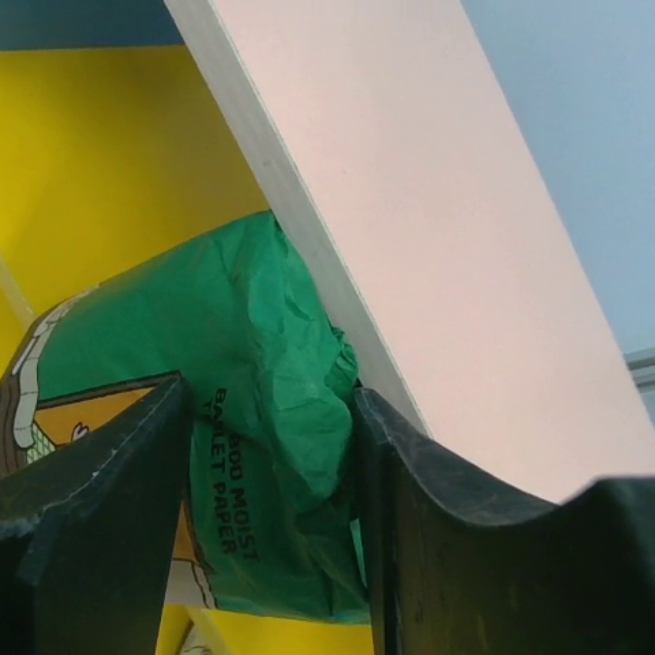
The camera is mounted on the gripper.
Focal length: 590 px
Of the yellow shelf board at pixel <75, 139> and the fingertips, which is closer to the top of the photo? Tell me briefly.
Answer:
The yellow shelf board at pixel <75, 139> is nearer the top of the photo than the fingertips.
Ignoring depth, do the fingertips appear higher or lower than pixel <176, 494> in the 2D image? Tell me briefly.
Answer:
The fingertips are higher in the 2D image.
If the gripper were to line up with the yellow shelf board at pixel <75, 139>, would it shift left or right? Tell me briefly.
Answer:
Confirmed: left.
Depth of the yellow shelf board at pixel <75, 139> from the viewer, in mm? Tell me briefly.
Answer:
Approximately 247mm.
